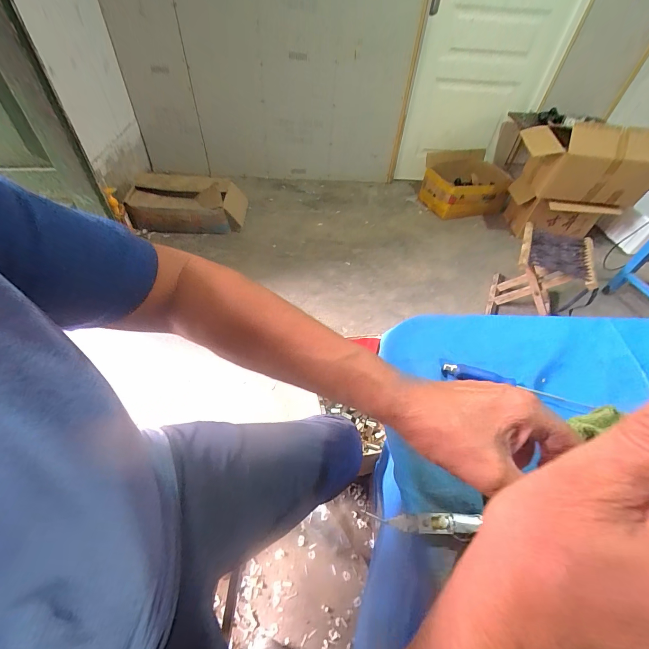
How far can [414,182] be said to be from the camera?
7.319ft

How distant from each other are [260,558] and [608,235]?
232.2 centimetres

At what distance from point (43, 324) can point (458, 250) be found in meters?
1.805

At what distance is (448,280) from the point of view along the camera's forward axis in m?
1.576

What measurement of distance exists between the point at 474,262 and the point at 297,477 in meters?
1.521

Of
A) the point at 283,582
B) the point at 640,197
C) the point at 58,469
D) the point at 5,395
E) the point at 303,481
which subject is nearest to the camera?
the point at 5,395

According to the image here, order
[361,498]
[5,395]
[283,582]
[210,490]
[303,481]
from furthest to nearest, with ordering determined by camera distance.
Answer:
[361,498], [283,582], [303,481], [210,490], [5,395]

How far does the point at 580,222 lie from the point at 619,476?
7.169 feet

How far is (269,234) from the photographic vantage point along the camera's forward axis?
167.5cm

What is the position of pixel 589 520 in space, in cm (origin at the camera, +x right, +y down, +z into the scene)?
(9.3, 6.9, 11.2)

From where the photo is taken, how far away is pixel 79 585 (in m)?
0.243

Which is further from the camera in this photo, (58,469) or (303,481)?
(303,481)

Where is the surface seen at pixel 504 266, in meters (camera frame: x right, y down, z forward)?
(0.895, -0.286, 1.588)

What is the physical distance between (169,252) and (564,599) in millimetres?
323

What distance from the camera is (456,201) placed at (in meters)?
1.876

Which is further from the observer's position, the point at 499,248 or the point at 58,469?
the point at 499,248

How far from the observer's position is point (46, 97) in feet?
2.497

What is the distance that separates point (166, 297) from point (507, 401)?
10.89 inches

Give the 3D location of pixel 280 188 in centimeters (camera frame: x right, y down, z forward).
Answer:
(-29.8, -91.6, 214.6)

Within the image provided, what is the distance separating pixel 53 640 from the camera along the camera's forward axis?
0.228 m

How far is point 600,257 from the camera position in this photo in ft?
5.205

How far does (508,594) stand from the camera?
119 mm

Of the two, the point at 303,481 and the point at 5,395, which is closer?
the point at 5,395
